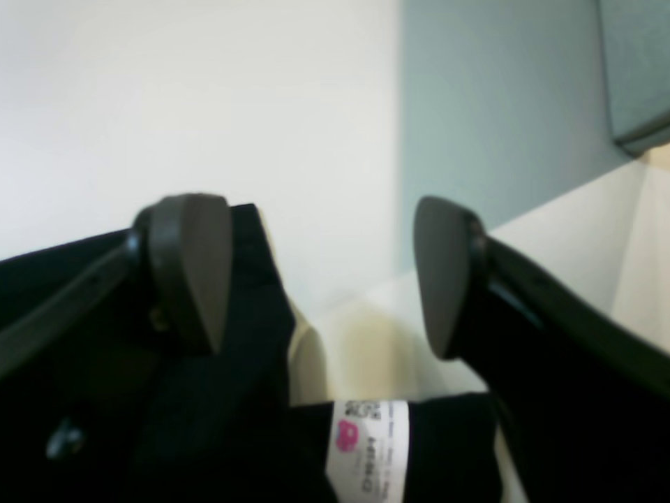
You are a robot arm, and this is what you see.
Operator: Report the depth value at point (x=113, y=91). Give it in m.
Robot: 0.173 m
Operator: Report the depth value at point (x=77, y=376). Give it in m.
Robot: 0.063 m
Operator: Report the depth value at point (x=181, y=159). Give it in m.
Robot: 0.173 m
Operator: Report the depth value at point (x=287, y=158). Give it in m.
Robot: 0.184 m
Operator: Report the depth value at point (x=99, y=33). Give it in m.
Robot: 0.177 m
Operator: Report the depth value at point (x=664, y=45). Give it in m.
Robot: 0.196 m
